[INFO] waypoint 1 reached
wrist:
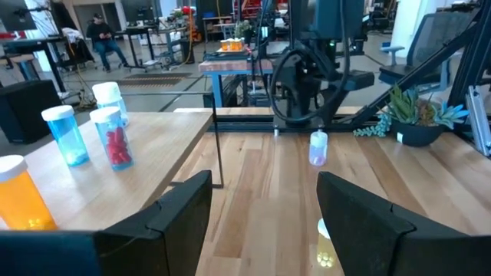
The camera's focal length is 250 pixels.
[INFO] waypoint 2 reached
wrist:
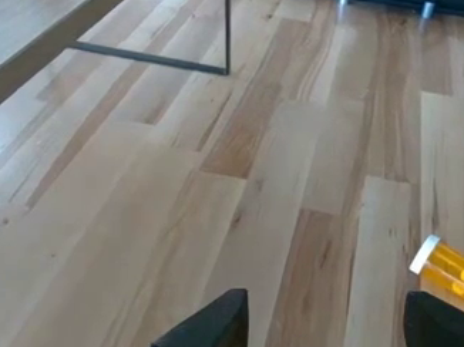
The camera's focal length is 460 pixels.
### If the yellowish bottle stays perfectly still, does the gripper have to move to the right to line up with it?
Yes

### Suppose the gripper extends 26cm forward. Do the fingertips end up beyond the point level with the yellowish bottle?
Yes

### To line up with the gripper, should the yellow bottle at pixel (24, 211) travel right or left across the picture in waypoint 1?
Right

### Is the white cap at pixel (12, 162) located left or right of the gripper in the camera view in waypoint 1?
Left

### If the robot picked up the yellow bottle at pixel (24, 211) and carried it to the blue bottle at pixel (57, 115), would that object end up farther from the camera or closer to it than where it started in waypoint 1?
Farther

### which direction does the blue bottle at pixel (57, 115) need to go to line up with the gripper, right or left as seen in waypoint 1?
Right

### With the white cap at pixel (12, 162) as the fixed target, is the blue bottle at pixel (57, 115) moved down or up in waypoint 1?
Down

